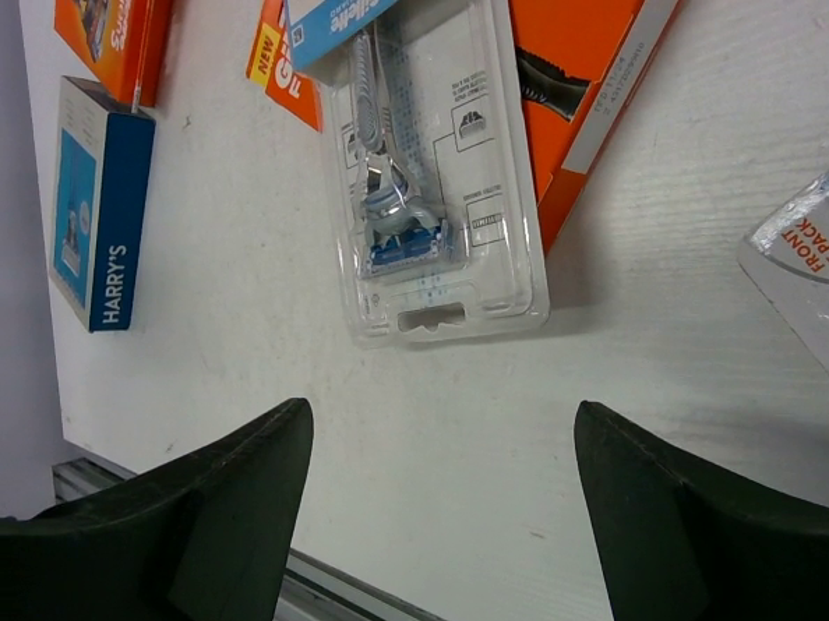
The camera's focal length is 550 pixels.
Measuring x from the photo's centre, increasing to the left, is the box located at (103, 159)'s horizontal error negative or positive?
positive

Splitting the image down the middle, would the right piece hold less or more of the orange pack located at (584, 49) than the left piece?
more

